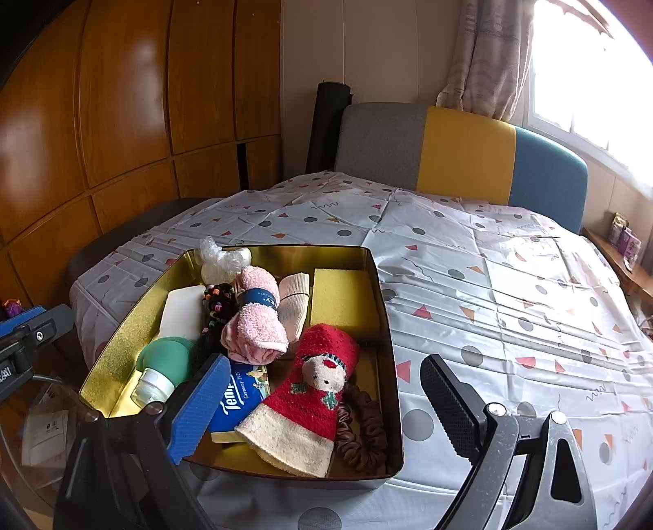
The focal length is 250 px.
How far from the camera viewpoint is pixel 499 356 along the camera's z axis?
237 mm

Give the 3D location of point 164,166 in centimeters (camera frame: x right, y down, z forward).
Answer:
(-63.9, -47.3, 76.9)

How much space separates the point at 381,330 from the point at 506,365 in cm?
16.8

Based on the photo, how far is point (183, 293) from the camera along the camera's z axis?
293 millimetres

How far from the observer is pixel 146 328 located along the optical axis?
246 millimetres

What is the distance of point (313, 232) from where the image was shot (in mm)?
478

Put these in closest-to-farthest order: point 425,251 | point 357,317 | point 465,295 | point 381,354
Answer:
point 381,354, point 357,317, point 465,295, point 425,251

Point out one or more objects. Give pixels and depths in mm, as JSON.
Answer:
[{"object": "gold tin", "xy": [123, 351], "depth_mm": 200}, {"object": "red sock", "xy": [314, 391], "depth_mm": 170}]

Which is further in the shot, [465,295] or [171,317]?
[465,295]

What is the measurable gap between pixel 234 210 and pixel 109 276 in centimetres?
35.7

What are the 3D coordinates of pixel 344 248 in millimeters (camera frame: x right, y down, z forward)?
(26, -48, 325)

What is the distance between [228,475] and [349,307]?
198 millimetres

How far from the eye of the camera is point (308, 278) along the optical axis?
29.3 cm

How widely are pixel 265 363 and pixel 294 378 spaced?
3.4cm

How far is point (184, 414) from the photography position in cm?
6.5

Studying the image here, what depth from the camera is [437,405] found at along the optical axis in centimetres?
8.7

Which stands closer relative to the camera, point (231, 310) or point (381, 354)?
point (381, 354)

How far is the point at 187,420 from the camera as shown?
0.220 ft
